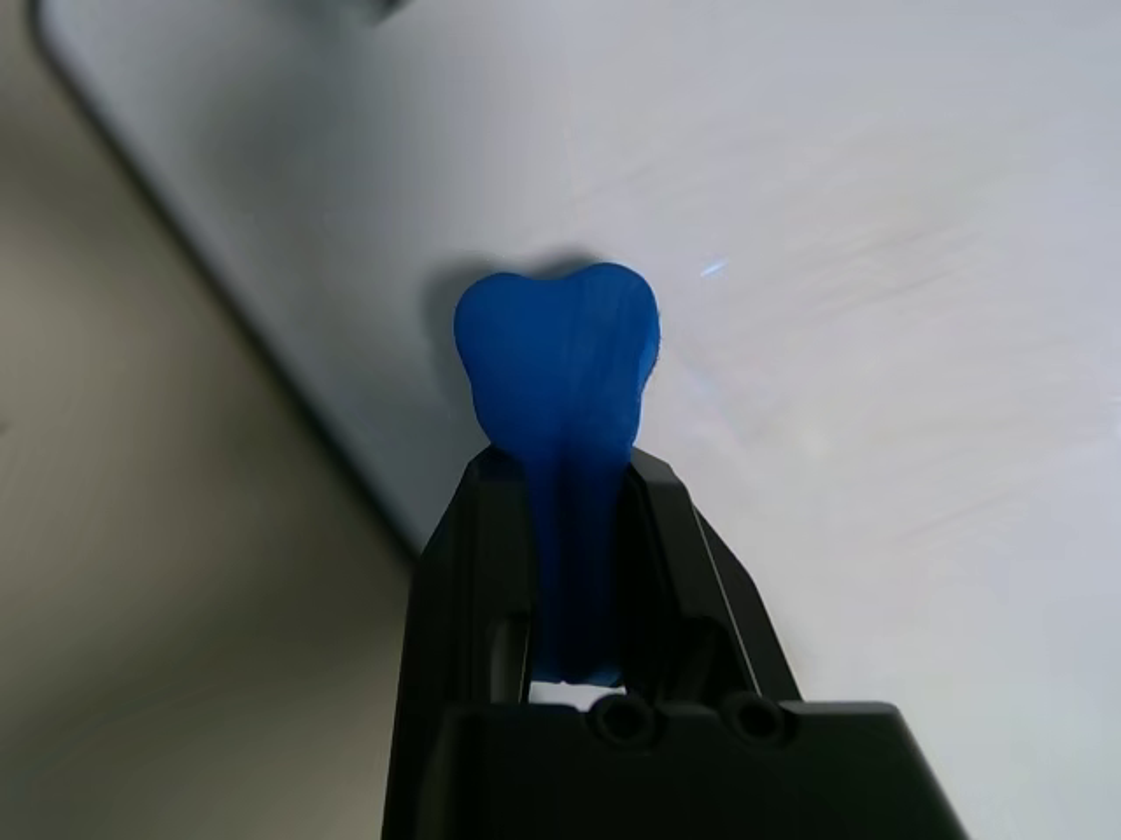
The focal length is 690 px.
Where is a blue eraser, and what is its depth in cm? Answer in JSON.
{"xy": [557, 354], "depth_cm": 12.3}
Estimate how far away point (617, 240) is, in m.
0.137
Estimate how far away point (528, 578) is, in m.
0.089
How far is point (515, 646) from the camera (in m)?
0.085
